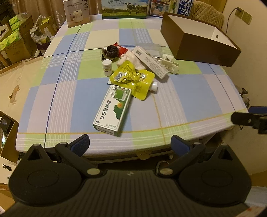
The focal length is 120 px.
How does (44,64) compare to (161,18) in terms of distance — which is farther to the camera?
(161,18)

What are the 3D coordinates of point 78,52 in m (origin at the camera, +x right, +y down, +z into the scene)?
(-0.207, -0.211, 0.431)

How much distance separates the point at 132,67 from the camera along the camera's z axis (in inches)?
13.35

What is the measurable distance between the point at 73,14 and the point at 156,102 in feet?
2.111

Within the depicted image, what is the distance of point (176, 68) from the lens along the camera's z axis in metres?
0.369

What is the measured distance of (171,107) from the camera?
0.318m

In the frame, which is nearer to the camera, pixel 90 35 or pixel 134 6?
pixel 90 35

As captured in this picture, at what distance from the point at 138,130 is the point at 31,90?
0.375 metres

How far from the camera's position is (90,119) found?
0.290 meters

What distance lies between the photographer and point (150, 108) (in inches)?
12.31

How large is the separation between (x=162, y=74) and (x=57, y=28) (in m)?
1.279

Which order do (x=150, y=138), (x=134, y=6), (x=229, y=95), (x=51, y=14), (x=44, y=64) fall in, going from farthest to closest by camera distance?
(x=51, y=14), (x=134, y=6), (x=44, y=64), (x=229, y=95), (x=150, y=138)

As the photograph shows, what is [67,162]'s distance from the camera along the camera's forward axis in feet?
0.228

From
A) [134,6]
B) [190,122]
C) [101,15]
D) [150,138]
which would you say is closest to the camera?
[150,138]

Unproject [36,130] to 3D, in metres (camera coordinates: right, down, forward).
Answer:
(-0.251, 0.065, 0.259)

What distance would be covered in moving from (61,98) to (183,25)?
64.4 centimetres

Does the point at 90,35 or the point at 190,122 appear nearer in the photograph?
the point at 190,122

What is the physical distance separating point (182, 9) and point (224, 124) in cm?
75.7

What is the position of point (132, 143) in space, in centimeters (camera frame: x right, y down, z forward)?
(0.4, 8.2, 26.5)

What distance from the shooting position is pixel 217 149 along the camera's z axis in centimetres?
7.3

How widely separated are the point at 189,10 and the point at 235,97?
2.136ft

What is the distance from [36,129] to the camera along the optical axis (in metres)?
0.261

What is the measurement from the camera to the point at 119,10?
57.0 cm
